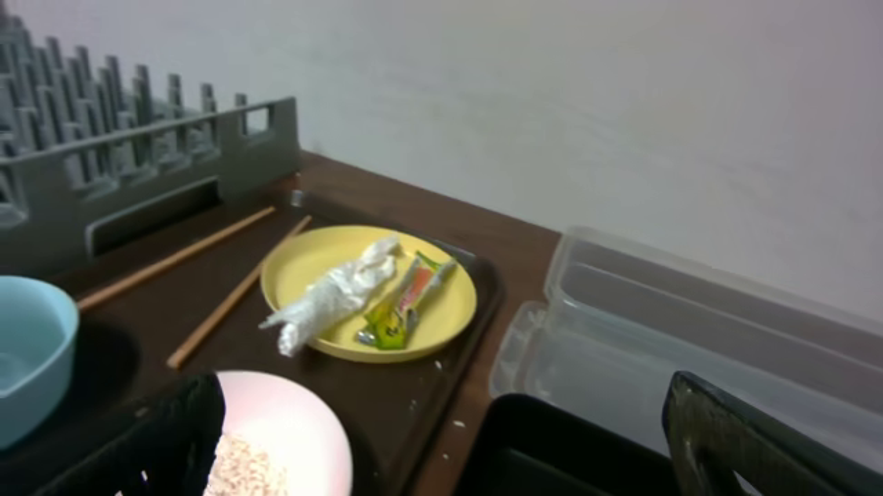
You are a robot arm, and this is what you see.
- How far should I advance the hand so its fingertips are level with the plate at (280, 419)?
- around 11.5 cm
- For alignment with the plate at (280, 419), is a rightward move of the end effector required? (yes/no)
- no
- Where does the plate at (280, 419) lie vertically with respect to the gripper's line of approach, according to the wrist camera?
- 12.1 cm down
